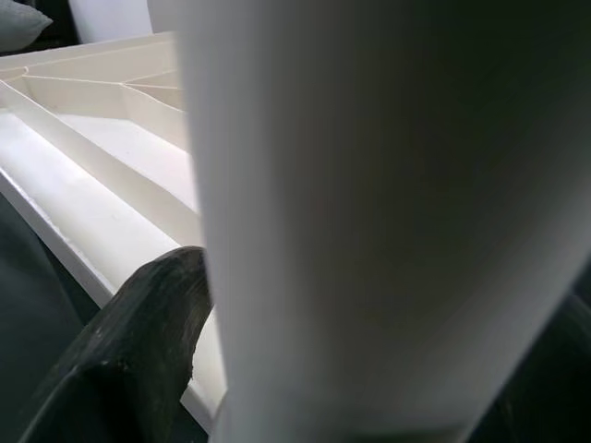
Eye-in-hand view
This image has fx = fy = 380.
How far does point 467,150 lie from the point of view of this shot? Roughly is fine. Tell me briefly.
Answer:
Approximately 48 mm.
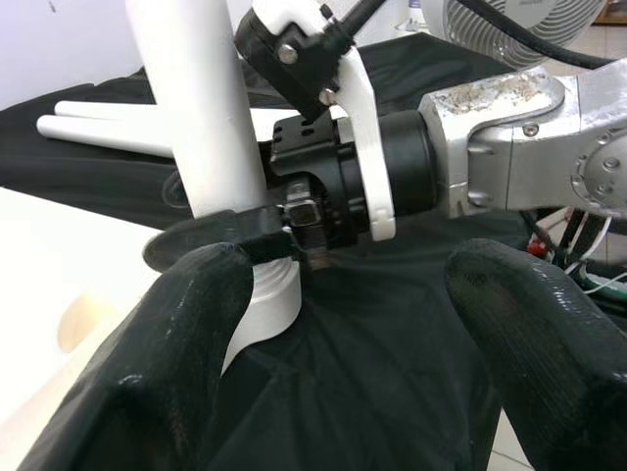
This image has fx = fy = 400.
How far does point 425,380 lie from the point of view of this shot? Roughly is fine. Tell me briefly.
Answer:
Approximately 186 mm.
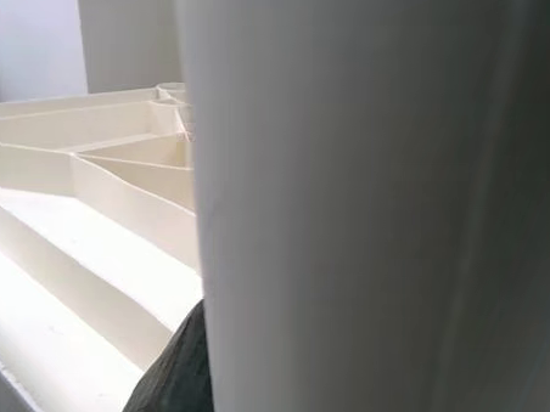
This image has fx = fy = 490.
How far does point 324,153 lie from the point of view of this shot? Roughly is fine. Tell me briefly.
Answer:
Approximately 46 mm.
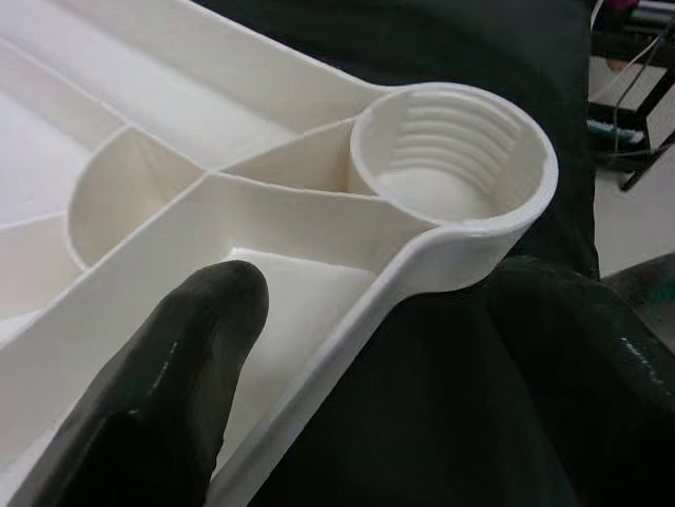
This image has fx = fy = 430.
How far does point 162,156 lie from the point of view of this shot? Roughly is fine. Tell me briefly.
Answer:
Approximately 132 mm.
